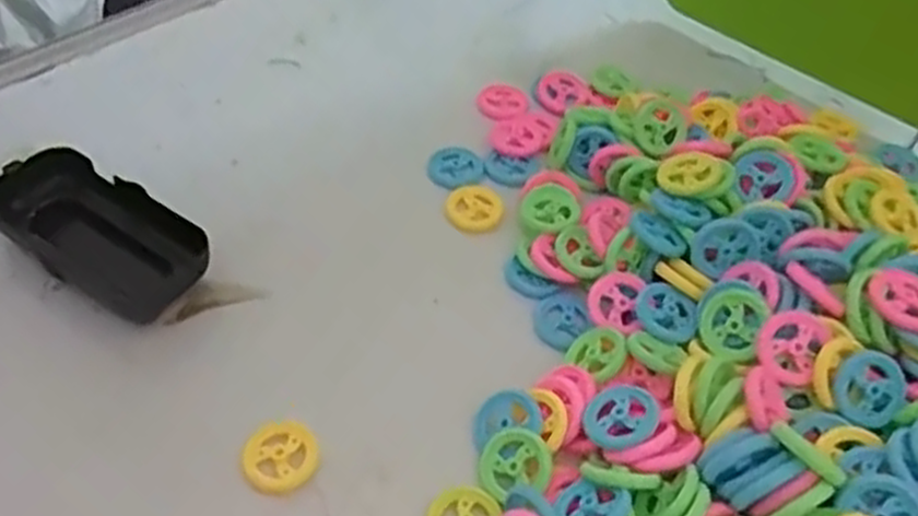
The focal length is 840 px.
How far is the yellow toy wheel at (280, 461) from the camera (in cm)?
33.5
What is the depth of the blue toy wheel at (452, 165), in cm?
46.1
